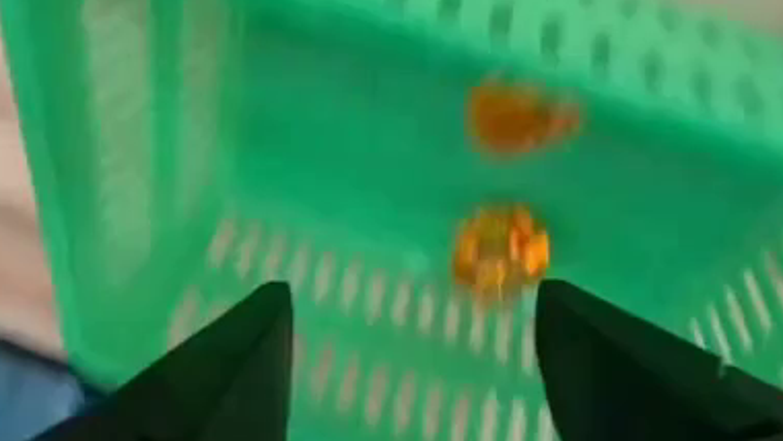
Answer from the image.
<question>left or right of the gripper, the tiny orange pumpkin-like trinket at x=501, y=248?</question>
<answer>Should be right.</answer>
<question>From the tips of the fingers, how far forward along the approach axis is the tiny orange pumpkin-like trinket at x=501, y=248?</question>
<answer>Around 50mm forward.</answer>
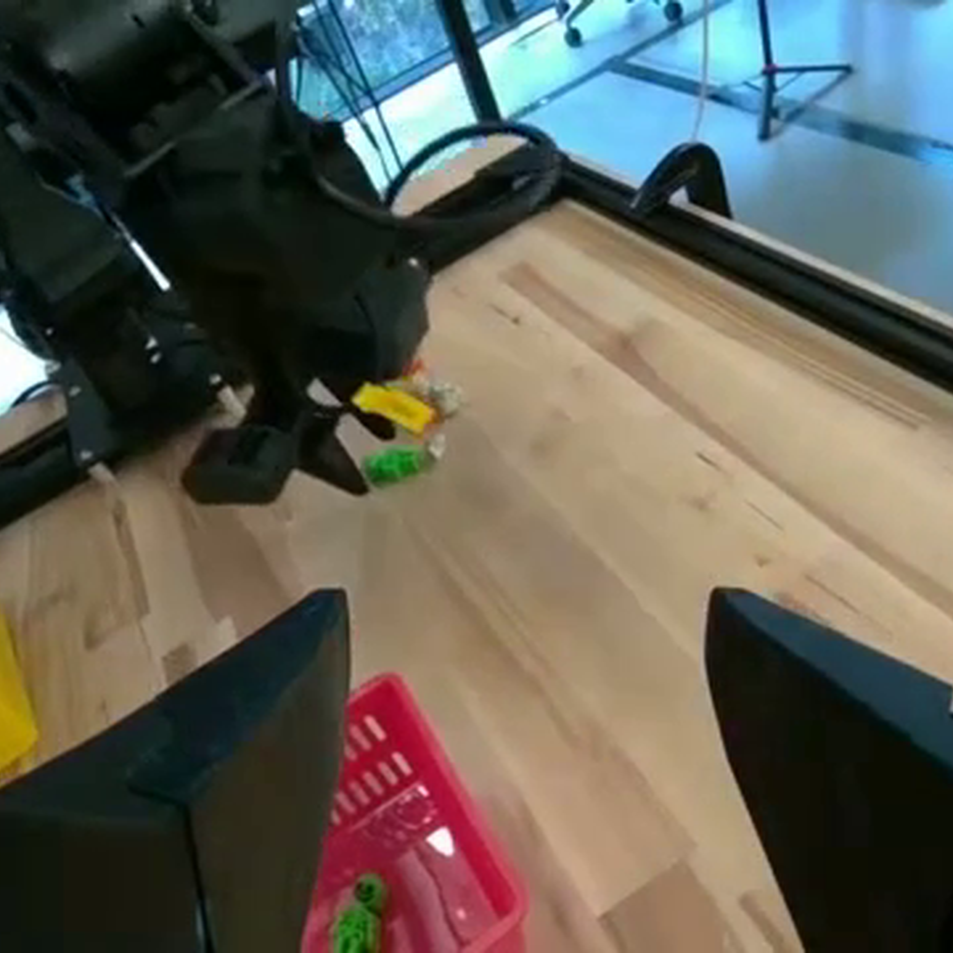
<question>left or right of the gripper, the red basket at x=406, y=832?</question>
<answer>Should be left.</answer>
<question>From the tips of the fingers, how far forward along the approach axis is the red basket at x=406, y=832?</question>
<answer>Around 175mm forward.</answer>
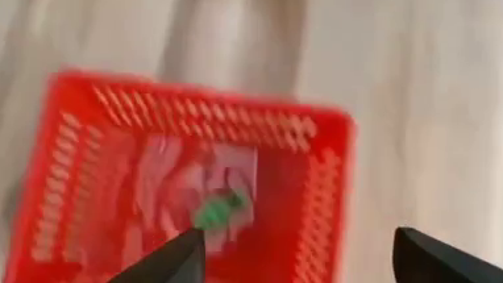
<question>left or right of the gripper, the red basket at x=145, y=144?</question>
<answer>Should be left.</answer>
<question>From the tips of the fingers, how far forward along the approach axis is the red basket at x=145, y=144?</question>
<answer>Around 150mm forward.</answer>
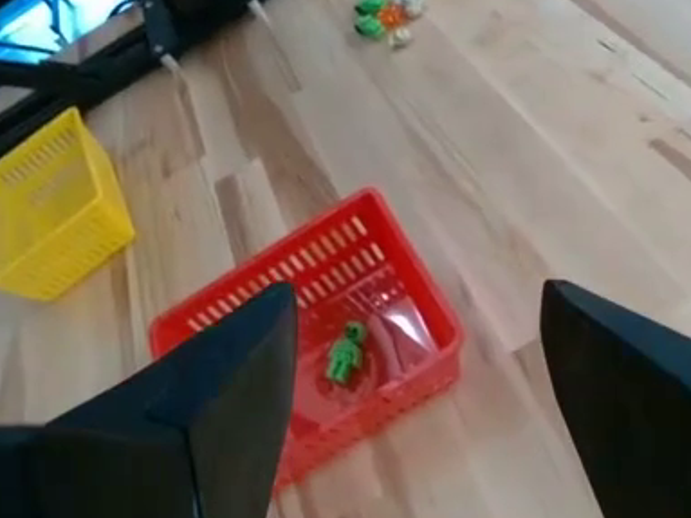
<question>left or right of the gripper, the red basket at x=352, y=268?</question>
<answer>Should be left.</answer>
<question>From the tips of the fingers, how far forward along the approach axis is the green skeleton at x=345, y=363?</question>
<answer>Around 169mm forward.</answer>
